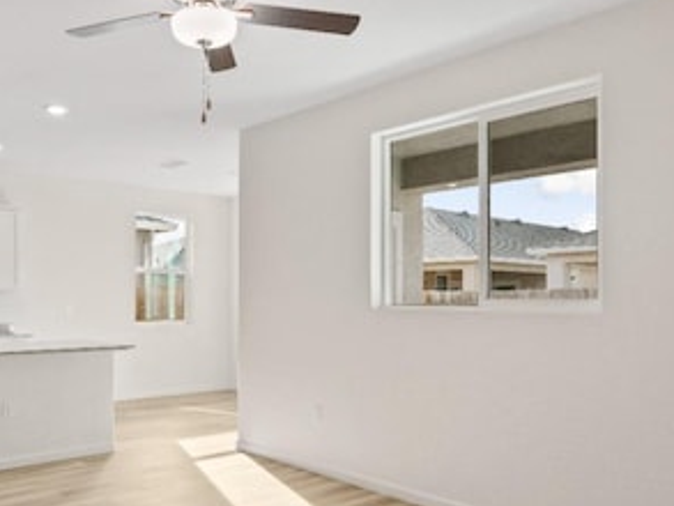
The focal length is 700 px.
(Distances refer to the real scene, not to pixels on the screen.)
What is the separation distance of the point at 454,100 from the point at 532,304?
1270mm

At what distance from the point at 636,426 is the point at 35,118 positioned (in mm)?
4497

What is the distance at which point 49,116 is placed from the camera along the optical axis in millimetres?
5160

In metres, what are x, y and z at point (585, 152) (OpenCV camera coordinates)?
(1.25, -0.50, 3.83)

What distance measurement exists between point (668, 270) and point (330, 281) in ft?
7.18

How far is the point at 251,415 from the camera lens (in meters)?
5.42

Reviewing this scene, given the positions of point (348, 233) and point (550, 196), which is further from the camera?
point (348, 233)

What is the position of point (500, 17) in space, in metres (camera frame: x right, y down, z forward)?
(0.78, -1.14, 3.65)

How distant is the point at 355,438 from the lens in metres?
4.65

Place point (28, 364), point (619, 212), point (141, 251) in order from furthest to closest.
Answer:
1. point (141, 251)
2. point (28, 364)
3. point (619, 212)

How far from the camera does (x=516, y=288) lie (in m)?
4.04

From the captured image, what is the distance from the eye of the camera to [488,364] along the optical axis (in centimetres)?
396

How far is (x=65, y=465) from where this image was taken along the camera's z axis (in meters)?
4.84

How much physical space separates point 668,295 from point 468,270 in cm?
117

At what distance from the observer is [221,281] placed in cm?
915

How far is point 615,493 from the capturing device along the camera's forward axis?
3440mm

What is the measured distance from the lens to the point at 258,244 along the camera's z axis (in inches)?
215

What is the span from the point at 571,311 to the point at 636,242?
0.45m

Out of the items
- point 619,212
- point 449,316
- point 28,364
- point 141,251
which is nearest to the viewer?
point 619,212

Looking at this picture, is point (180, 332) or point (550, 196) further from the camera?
point (180, 332)

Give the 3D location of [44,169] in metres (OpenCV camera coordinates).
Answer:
(-3.05, -0.87, 7.08)

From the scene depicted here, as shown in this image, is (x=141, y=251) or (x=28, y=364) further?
(x=141, y=251)

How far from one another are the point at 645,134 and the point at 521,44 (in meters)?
0.86
